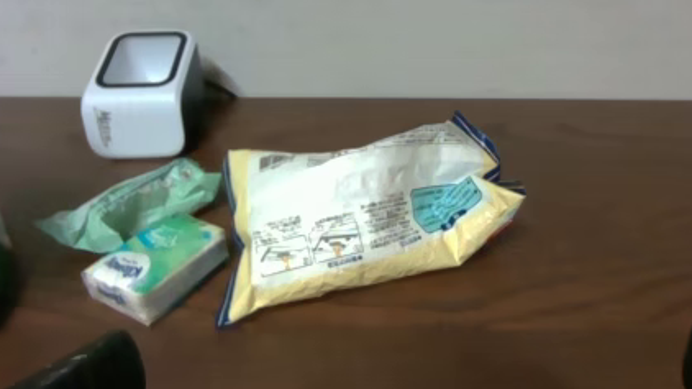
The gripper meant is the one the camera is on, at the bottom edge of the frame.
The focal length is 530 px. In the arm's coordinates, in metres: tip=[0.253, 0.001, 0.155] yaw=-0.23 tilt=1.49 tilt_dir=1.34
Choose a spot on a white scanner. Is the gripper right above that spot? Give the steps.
White scanner: at (143, 94)
Going straight down, the gripper lands: below the picture
Offset right in the picture ~ -0.229 m
Offset up in the picture ~ 0.374 m
Picture right, in the arm's axes = (cos(yaw), sin(yaw)) = (cos(-0.23), sin(-0.23)) = (0.974, -0.228)
Picture up, in the arm's axes = (-sin(yaw), cos(yaw)) = (0.228, 0.974)
Move = offset right * picture right + offset up * picture up = -0.229 * (0.974, -0.228) + 0.374 * (0.228, 0.974) = (-0.138, 0.416) m
Goal = tip + move = (0.253, 0.001) + (-0.138, 0.416) = (0.115, 0.417) m
Distance to move = sqrt((-0.138)**2 + 0.416**2) = 0.438 m
Lined up (within 0.02 m)? 0.438 >= 0.02, so no
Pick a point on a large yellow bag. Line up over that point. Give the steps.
Large yellow bag: at (373, 214)
Going straight down, the gripper lands: below the picture
Offset right in the picture ~ -0.020 m
Offset up in the picture ~ 0.213 m
Picture right, in the arm's axes = (cos(yaw), sin(yaw)) = (cos(-0.23), sin(-0.23)) = (0.974, -0.228)
Picture up, in the arm's axes = (-sin(yaw), cos(yaw)) = (0.228, 0.974)
Move = offset right * picture right + offset up * picture up = -0.020 * (0.974, -0.228) + 0.213 * (0.228, 0.974) = (0.029, 0.212) m
Goal = tip + move = (0.253, 0.001) + (0.029, 0.212) = (0.282, 0.213) m
Distance to move = sqrt(0.029**2 + 0.212**2) = 0.214 m
Lined up to begin with (within 0.02 m)? 0.214 >= 0.02, so no
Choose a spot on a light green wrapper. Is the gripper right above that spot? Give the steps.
Light green wrapper: at (166, 192)
Going straight down, the gripper lands: below the picture
Offset right in the picture ~ -0.177 m
Offset up in the picture ~ 0.271 m
Picture right, in the arm's axes = (cos(yaw), sin(yaw)) = (cos(-0.23), sin(-0.23)) = (0.974, -0.228)
Picture up, in the arm's axes = (-sin(yaw), cos(yaw)) = (0.228, 0.974)
Move = offset right * picture right + offset up * picture up = -0.177 * (0.974, -0.228) + 0.271 * (0.228, 0.974) = (-0.111, 0.304) m
Goal = tip + move = (0.253, 0.001) + (-0.111, 0.304) = (0.142, 0.305) m
Distance to move = sqrt((-0.111)**2 + 0.304**2) = 0.324 m
Lined up (within 0.02 m)? 0.324 >= 0.02, so no
